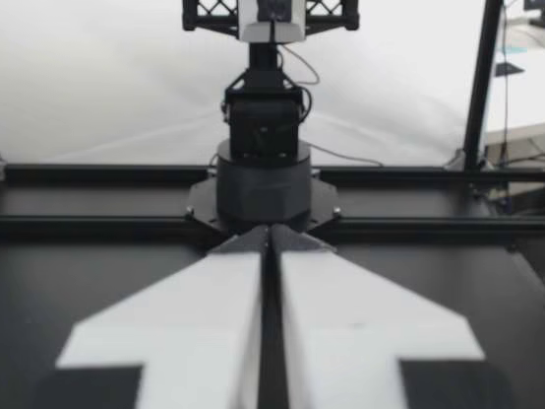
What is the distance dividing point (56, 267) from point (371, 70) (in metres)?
0.53

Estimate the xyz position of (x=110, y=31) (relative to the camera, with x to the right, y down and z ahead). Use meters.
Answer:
(-0.240, -0.258, 0.936)

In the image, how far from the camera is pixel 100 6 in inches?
36.22

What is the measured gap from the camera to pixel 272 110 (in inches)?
26.56

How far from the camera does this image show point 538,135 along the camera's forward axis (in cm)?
112.6

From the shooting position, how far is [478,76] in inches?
34.74

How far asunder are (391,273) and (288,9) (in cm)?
31.7

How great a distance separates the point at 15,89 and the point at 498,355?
777 mm

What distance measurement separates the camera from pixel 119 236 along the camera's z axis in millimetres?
788

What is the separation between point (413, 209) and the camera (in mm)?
849

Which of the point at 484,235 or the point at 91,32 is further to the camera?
the point at 91,32

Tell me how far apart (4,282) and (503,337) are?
53.0 centimetres

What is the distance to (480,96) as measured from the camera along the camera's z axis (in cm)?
89.2

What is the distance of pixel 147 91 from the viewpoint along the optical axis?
98.0 cm

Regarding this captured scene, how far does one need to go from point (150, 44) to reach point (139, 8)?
0.05m

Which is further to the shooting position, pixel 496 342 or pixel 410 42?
pixel 410 42

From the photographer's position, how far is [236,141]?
718 mm

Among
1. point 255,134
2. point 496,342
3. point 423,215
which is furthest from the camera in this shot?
point 423,215

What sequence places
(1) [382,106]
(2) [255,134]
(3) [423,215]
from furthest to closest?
(1) [382,106]
(3) [423,215]
(2) [255,134]

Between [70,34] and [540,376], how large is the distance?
0.77 meters

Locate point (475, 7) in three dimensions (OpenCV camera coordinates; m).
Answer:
(0.283, -0.275, 0.872)

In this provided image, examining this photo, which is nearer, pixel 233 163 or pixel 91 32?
pixel 233 163

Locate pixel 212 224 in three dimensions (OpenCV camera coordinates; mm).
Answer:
(-72, 24, 766)
